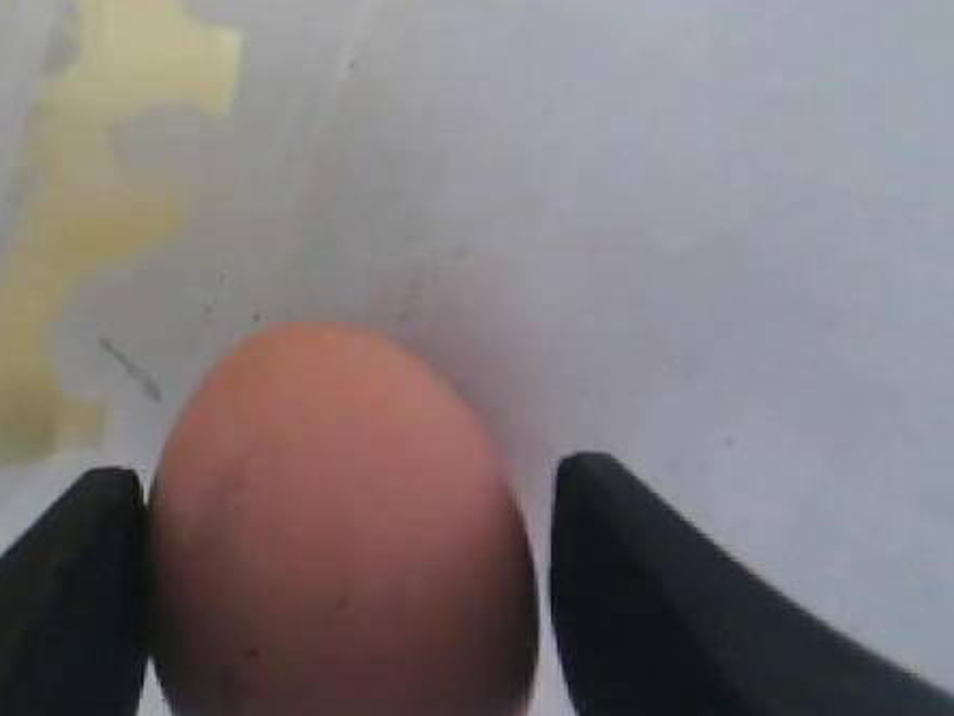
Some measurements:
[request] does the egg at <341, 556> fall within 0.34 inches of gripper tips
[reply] no
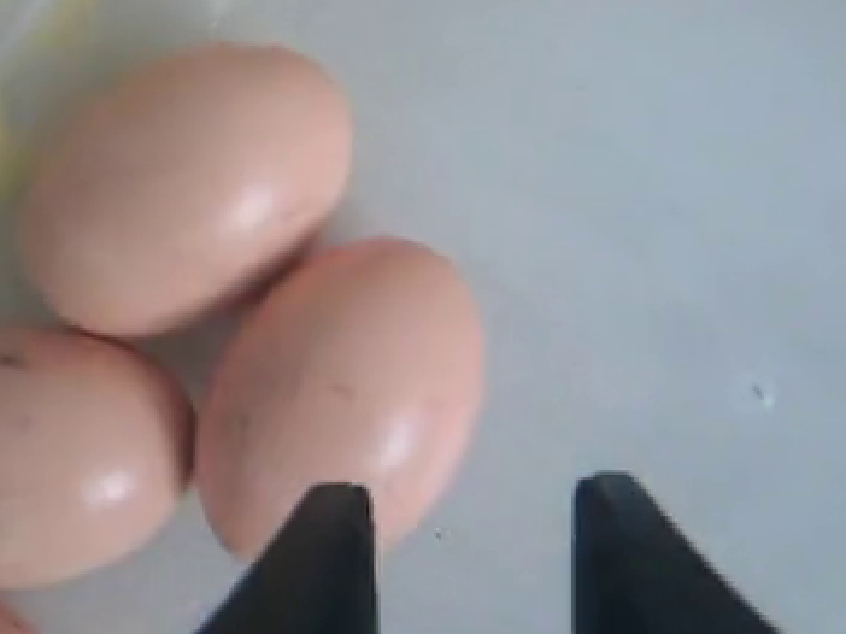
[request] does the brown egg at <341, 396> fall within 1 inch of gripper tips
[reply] no
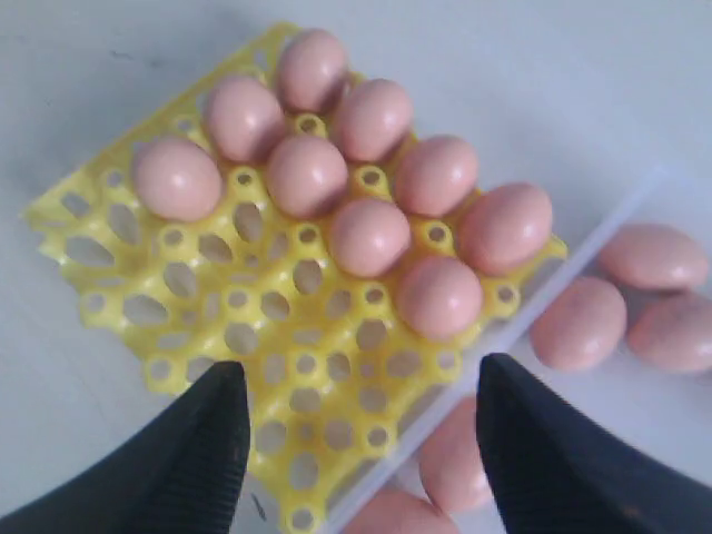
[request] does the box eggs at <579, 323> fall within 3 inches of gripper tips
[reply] no
